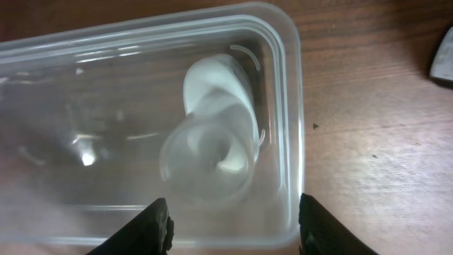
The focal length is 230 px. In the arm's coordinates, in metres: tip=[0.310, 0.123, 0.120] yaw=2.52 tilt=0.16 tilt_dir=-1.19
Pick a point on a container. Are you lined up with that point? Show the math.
Container: pixel (92, 80)
Going straight down, the gripper lands at: (244, 117)
Gap right in the picture ≈ -0.153 m
Gap up in the picture ≈ 0.032 m
Picture right, in the arm's axes = (cos(yaw), sin(yaw)) = (cos(2.52), sin(2.52)) = (-0.813, 0.582)
Picture up, in the arm's axes = (-sin(yaw), cos(yaw)) = (-0.582, -0.813)
Move = gap right * picture right + gap up * picture up = -0.153 * (-0.813, 0.582) + 0.032 * (-0.582, -0.813) = (0.106, -0.115) m
New position = tip + move = (0.310, 0.123) + (0.106, -0.115) = (0.416, 0.008) m
Distance to move = sqrt(0.106^2 + (-0.115)^2) = 0.156 m
Lined up (within 0.02 m)? 0.156 >= 0.02, so no
